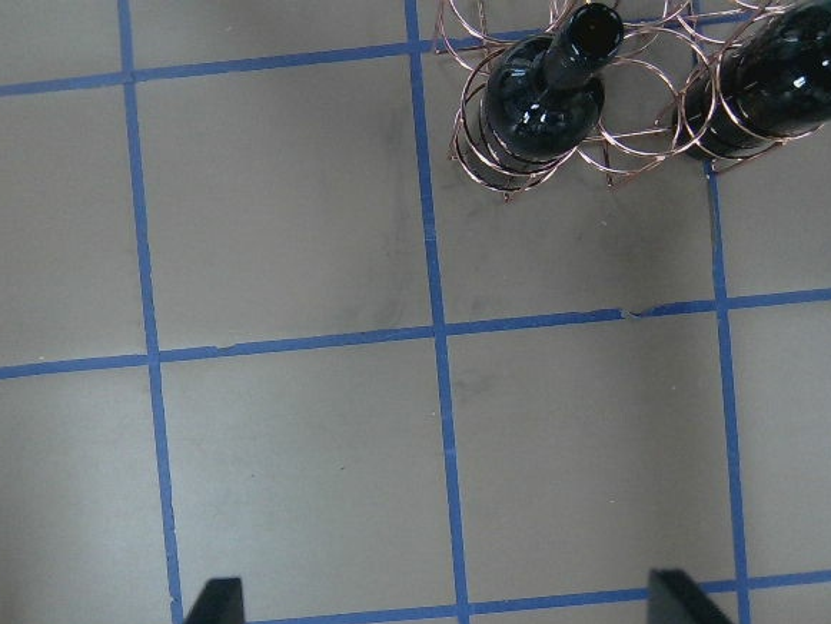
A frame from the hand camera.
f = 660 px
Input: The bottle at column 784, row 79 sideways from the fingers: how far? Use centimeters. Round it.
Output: Right: 22 cm
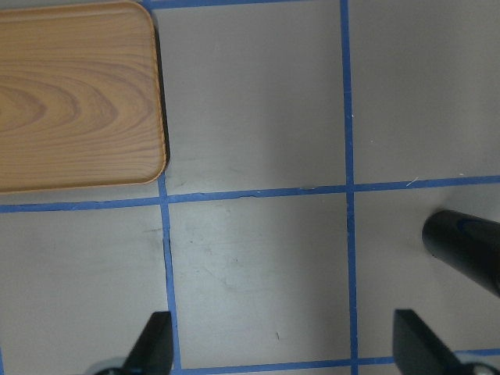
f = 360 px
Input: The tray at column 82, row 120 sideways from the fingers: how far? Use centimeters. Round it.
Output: Left: 23 cm
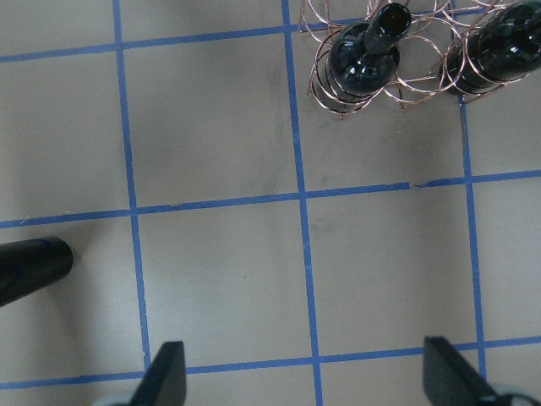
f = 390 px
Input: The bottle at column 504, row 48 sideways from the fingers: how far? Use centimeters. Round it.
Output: Right: 22 cm
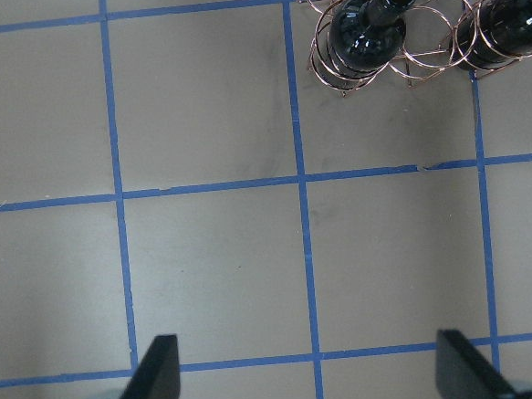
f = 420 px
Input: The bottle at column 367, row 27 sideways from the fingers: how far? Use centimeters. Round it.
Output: Right: 7 cm
